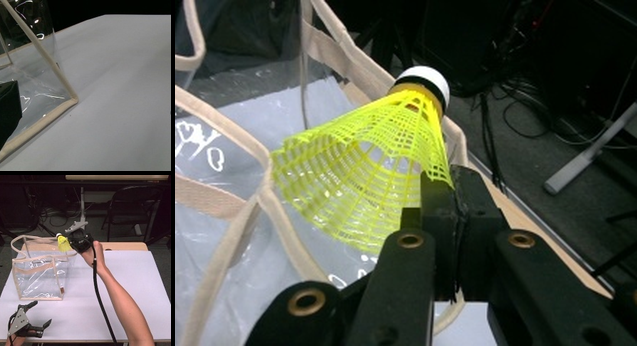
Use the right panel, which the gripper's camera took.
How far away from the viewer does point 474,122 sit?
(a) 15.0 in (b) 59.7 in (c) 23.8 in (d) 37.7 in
b
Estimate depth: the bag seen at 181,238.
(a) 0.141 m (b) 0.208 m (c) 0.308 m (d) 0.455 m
c
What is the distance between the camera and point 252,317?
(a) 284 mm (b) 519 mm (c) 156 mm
a
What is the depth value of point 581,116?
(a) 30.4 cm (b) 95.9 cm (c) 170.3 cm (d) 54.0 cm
c
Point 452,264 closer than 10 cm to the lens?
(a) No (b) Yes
b
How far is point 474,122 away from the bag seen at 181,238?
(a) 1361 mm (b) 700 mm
a
